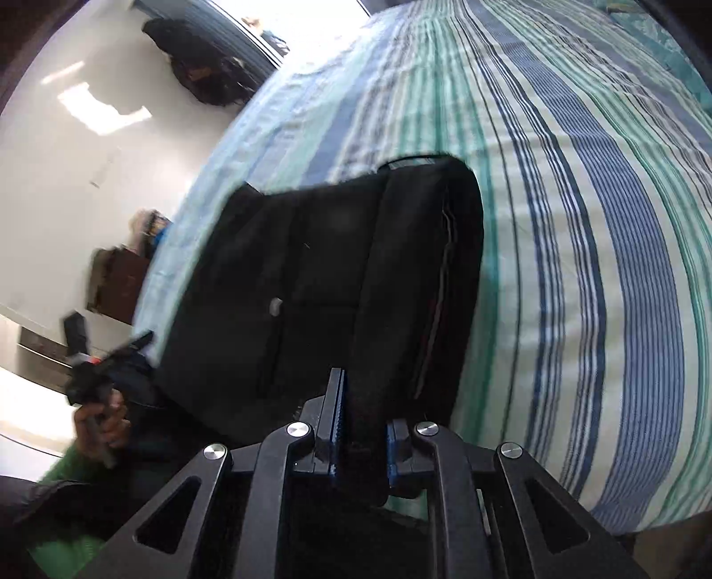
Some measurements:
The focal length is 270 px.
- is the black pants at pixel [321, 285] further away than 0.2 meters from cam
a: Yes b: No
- b: No
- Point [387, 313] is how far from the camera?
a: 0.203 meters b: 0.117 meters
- b: 0.117 meters
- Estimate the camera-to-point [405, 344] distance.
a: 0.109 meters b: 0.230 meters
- a: 0.109 meters
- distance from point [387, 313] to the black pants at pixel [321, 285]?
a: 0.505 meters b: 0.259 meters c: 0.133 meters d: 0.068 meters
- d: 0.068 meters
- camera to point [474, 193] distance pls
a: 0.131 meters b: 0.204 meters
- a: 0.131 meters
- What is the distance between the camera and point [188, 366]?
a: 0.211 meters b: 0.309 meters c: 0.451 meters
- a: 0.211 meters
